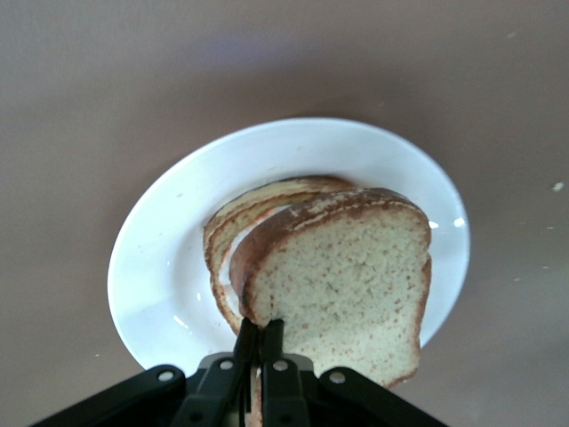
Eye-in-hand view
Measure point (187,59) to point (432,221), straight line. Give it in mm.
Estimated: 166 mm.

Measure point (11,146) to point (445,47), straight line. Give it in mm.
Estimated: 242 mm.

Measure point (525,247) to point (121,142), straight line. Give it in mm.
Estimated: 302 mm.

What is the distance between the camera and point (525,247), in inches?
Its depth is about 10.8 in.

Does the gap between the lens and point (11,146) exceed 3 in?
yes

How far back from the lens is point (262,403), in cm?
Looks like 9.8 cm.

